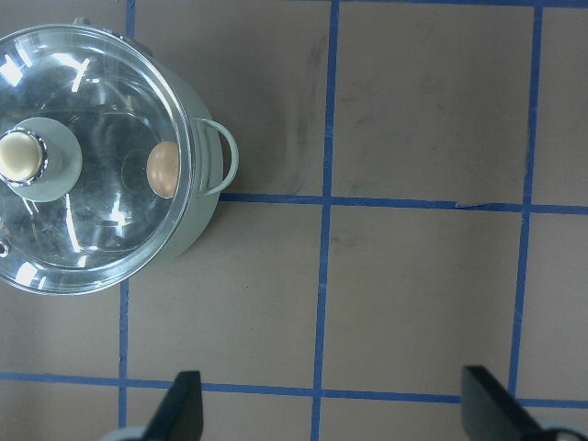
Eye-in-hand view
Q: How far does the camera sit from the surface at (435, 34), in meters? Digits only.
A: 0.49
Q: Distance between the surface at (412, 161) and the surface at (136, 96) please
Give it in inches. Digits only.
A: 12
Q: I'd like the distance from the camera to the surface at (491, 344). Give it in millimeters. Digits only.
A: 514
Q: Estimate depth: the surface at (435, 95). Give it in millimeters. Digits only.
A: 497
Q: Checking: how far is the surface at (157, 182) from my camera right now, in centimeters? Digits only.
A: 43
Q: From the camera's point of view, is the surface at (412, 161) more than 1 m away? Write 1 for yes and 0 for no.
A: 0
